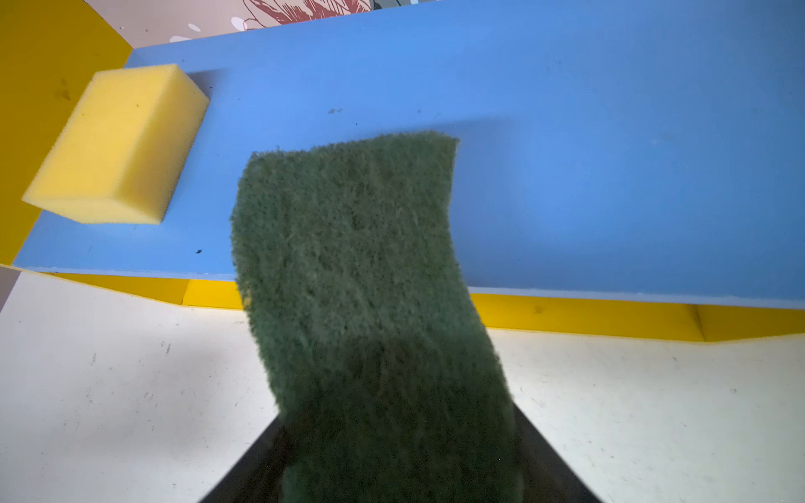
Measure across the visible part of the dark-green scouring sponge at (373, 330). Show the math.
Physical span ≈ 6.0 cm
Edges: (260, 354), (474, 309)
Span in the image = √((474 − 260)² + (354 − 309)²) = 219 px
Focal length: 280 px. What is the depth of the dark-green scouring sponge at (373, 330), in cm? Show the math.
Depth = focal length × physical span / span in the image = 280 × 6.0 / 219 = 7.7 cm
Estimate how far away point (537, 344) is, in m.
0.248
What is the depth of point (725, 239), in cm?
12.0
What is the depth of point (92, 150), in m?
0.176
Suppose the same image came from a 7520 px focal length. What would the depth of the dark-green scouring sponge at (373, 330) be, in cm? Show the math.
Depth = focal length × physical span / span in the image = 7520 × 6.0 / 219 = 206.0 cm
